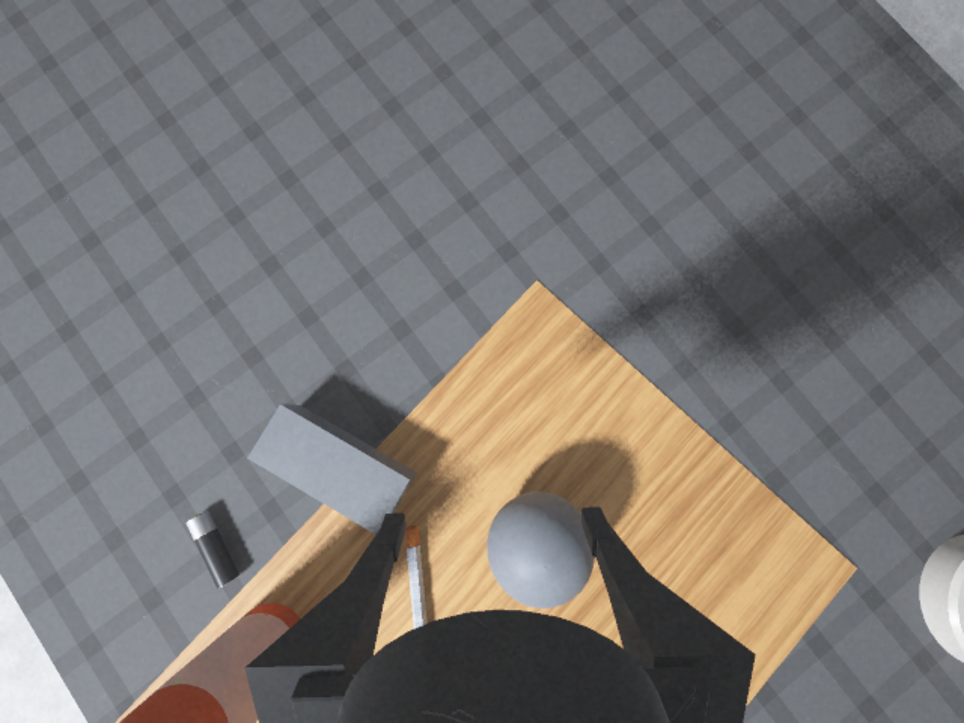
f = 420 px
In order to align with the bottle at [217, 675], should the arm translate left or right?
Left.
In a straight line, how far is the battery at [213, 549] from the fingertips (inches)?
8.9 inches.
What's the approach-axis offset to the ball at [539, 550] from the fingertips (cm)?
4.3 centimetres.
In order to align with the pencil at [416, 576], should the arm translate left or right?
Left.
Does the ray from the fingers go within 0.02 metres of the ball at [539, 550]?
No.
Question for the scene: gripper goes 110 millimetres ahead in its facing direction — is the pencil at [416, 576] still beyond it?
No.
